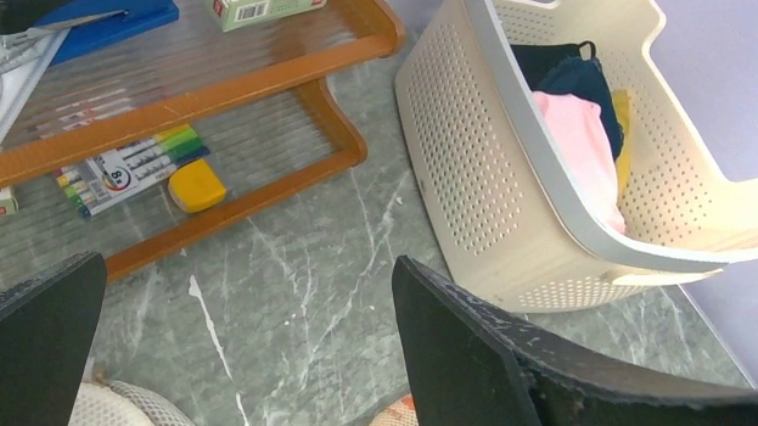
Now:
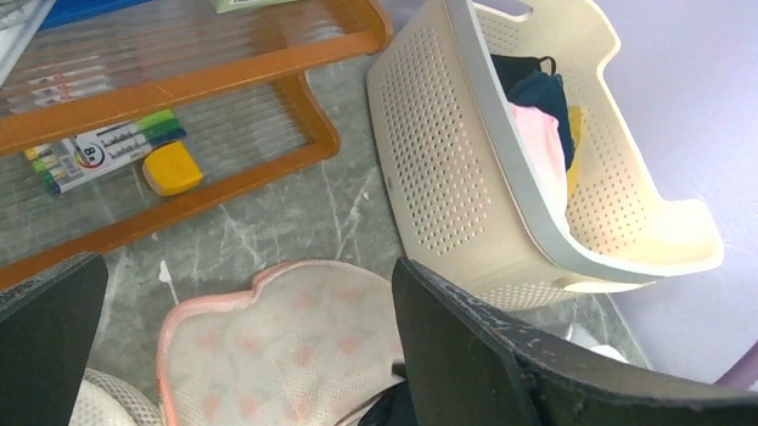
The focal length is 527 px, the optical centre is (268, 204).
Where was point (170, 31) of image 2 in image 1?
[177, 53]
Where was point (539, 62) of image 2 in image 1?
[578, 48]
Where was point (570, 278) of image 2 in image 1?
[616, 270]
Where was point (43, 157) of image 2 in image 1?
[73, 183]
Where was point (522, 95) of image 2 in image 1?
[556, 83]
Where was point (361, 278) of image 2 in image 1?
hidden
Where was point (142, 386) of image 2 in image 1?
[175, 398]
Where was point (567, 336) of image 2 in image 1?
[634, 336]
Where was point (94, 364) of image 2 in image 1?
[126, 377]
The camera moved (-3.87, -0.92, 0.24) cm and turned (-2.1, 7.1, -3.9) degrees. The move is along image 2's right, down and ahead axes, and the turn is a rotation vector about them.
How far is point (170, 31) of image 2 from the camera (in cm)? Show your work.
Match in image 1: (177, 53)
Lens distortion: small
With the camera's turn undone = (177, 53) rotated by (2.1, -7.1, 3.9) degrees = (118, 19)
Shift in x = 118 - 170 = -52 px
Pixels from centre = 118 - 268 = -150 px
Depth = (focal length * move right - pixels from centre * move ahead) / shift = (527 * (-3.87) - (-150) * 0.24) / (-52) = (-2039.49 - (-36)) / (-52) = -2003.49 / (-52) = 38.5 cm
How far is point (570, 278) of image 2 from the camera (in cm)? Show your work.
Match in image 1: (616, 270)
Lens distortion: small
With the camera's turn undone = (616, 270) rotated by (2.1, -7.1, 3.9) degrees = (524, 266)
Shift in x = 524 - 570 = -46 px
Pixels from centre = 524 - 268 = 256 px
Depth = (focal length * move right - pixels from centre * move ahead) / shift = (527 * (-3.87) - 256 * 0.24) / (-46) = (-2039.49 - 61.44) / (-46) = -2100.93 / (-46) = 45.7 cm
